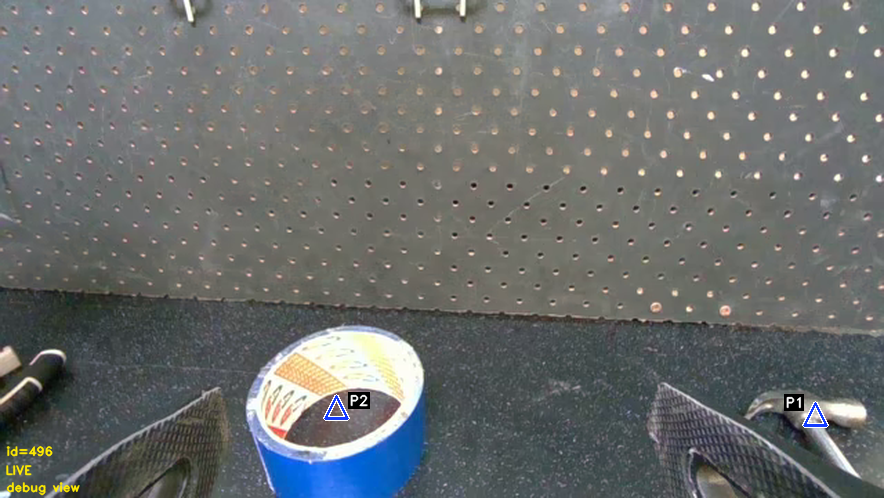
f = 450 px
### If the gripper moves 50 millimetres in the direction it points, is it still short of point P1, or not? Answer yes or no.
Yes.

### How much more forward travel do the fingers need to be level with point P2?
129 millimetres.

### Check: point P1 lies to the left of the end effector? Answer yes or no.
No.

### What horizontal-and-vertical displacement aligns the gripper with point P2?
68 millimetres left, 146 millimetres down.

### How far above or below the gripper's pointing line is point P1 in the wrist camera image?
127 millimetres down.

